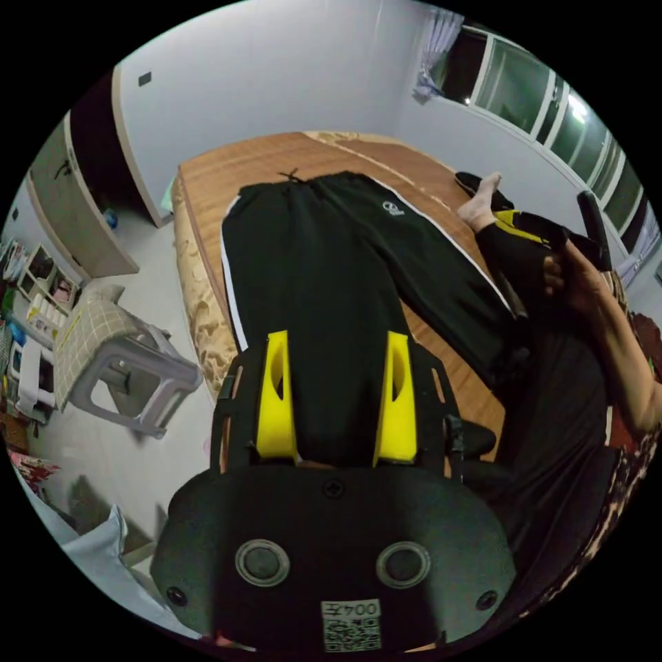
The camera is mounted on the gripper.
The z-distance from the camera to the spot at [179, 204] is 0.519 m.
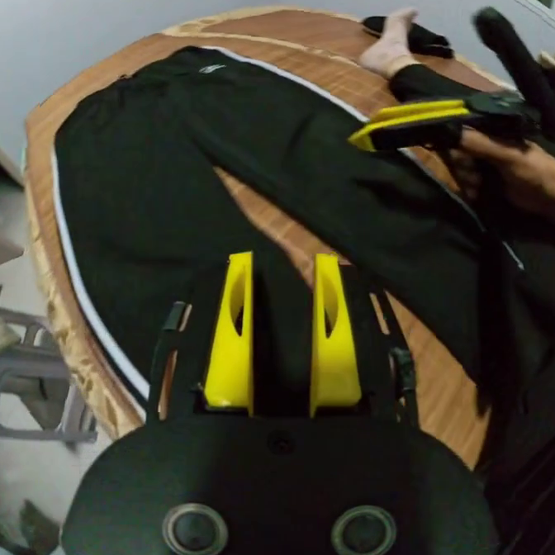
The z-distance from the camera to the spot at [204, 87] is 0.411 m.
